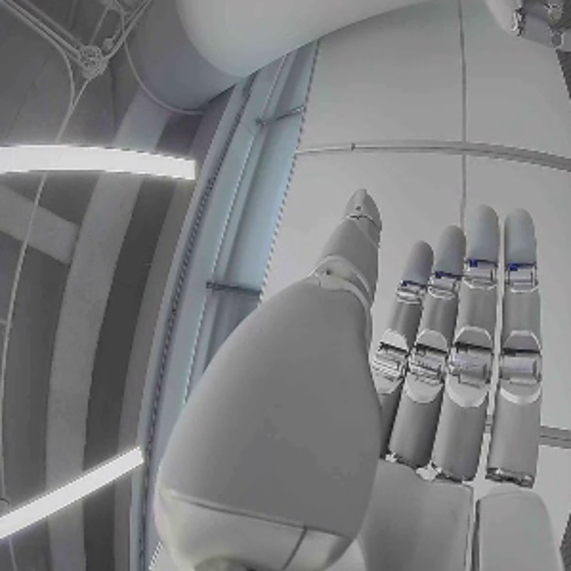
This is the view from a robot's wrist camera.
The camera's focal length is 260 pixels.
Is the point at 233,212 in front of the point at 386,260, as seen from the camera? No.
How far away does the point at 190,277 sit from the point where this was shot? About 1.6 metres.
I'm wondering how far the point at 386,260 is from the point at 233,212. About 1.2 metres.
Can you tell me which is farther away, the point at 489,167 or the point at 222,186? The point at 222,186.
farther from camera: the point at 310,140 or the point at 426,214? The point at 310,140.
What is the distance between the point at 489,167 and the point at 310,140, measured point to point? About 0.9 metres.
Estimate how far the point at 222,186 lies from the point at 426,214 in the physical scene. About 1.3 metres.
